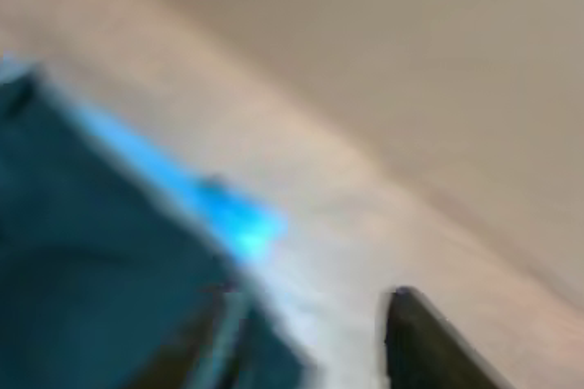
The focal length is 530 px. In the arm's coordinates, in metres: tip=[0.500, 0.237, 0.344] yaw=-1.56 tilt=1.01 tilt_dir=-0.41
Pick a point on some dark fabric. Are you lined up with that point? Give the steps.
Dark fabric: at (2, 280)
Spot straight below the gripper: (78, 335)
Error right in the picture ≈ -0.038 m
Error up in the picture ≈ 0.022 m
Picture right, in the arm's axes = (cos(yaw), sin(yaw)) = (cos(-1.56), sin(-1.56)) = (0.011, -1.000)
Picture up, in the arm's axes = (-sin(yaw), cos(yaw)) = (1.000, 0.011)
Move = error right × picture right + error up × picture up = -0.038 × (0.011, -1.000) + 0.022 × (1.000, 0.011) = (0.022, 0.038) m
Goal = tip + move = (0.500, 0.237) + (0.022, 0.038) = (0.522, 0.275) m
Length of the move = √(0.022² + 0.038²) = 0.044 m
Lined up (within 0.02 m)? 0.044 ≥ 0.02, so no
